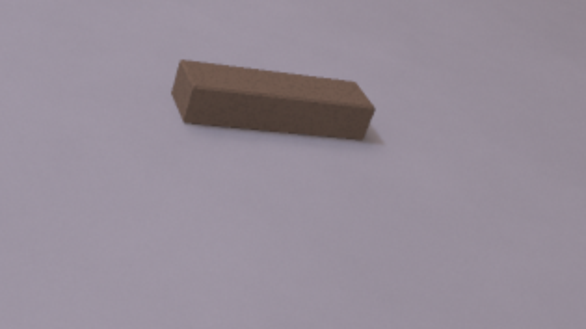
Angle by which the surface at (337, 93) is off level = 1°
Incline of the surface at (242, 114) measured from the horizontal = 90°
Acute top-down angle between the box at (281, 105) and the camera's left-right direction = 20°
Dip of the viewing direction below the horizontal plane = 29°
